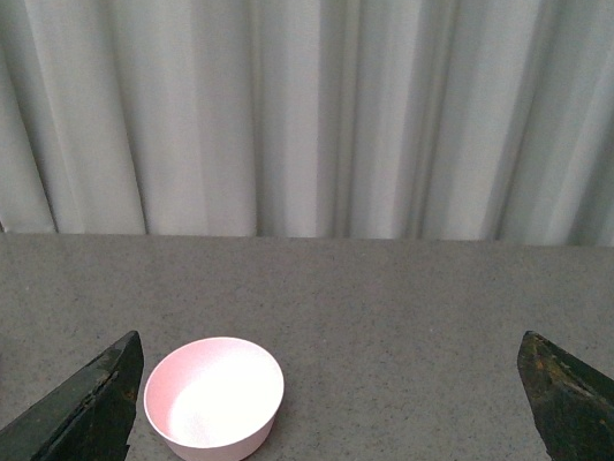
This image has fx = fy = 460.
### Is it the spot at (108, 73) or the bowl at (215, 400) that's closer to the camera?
the bowl at (215, 400)

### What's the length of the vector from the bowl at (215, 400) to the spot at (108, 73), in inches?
17.1 in

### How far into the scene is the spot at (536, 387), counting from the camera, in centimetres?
9.5 cm

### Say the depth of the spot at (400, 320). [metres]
0.549 m

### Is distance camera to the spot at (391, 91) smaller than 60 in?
yes

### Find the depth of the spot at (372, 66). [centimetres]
62.9 cm

